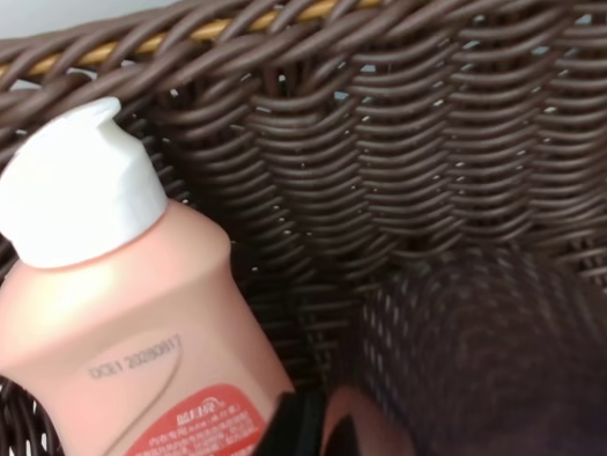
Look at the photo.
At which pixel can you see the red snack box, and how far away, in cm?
No red snack box in this image.

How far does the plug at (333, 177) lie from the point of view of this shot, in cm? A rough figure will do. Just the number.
Not in the image.

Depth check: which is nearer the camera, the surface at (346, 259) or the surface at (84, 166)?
surface at (84, 166)

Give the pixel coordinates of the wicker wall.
(429, 170)

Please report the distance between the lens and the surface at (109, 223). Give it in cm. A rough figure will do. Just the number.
12

